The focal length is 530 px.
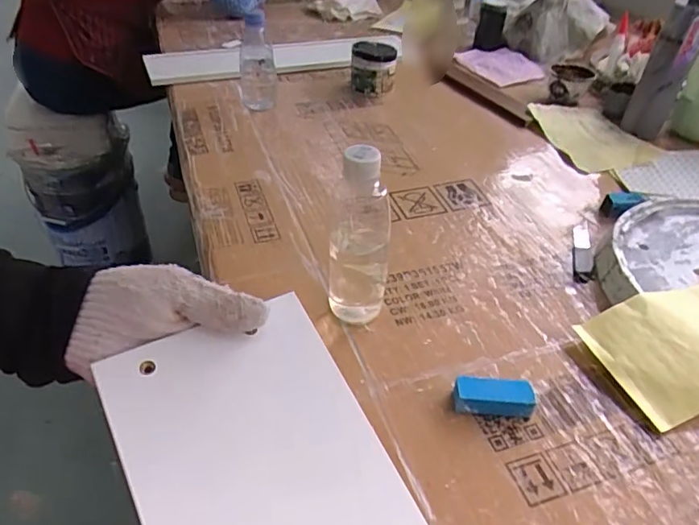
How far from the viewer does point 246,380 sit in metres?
0.318

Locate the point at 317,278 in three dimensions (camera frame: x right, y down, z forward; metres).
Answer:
(-0.035, 0.017, 0.587)

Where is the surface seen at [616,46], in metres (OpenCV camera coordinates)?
(0.456, -0.369, 0.902)

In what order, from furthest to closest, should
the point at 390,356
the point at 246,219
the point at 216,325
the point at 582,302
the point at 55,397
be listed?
the point at 55,397
the point at 246,219
the point at 582,302
the point at 390,356
the point at 216,325

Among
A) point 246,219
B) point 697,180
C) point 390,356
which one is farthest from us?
point 697,180

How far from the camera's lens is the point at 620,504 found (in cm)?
41.2

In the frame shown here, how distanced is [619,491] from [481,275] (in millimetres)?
248

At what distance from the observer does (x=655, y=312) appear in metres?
0.511

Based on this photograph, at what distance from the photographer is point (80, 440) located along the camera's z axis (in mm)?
1159

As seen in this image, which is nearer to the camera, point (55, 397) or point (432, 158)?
point (432, 158)

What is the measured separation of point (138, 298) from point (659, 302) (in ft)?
1.578

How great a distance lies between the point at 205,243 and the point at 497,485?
39.3cm

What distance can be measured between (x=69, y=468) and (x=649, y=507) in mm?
1166

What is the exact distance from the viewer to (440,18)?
115.7cm

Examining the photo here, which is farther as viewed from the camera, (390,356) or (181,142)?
(181,142)

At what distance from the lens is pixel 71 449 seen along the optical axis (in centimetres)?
115.8

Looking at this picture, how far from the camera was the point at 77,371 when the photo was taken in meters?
0.312

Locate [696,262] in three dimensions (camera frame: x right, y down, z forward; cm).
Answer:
(38.5, 0.0, 58.8)

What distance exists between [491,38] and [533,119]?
0.292 m

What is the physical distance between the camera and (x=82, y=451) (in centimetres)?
116.5

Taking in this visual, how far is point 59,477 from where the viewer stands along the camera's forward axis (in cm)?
116.3

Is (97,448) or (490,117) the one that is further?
(97,448)

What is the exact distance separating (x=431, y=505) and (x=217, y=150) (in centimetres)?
53.9
